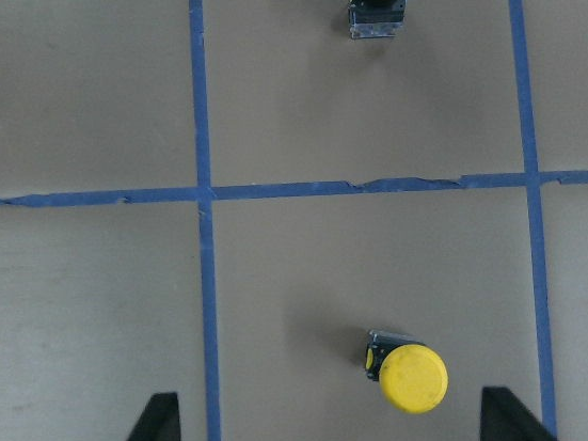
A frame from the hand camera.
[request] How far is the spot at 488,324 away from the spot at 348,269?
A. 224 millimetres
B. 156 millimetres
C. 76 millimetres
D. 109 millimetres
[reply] D
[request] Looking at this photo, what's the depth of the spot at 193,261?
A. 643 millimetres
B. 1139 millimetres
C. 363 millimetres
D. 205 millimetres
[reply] C
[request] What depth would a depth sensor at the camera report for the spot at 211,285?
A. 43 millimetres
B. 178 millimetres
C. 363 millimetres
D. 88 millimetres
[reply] C
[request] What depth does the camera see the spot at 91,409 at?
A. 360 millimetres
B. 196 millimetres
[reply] A
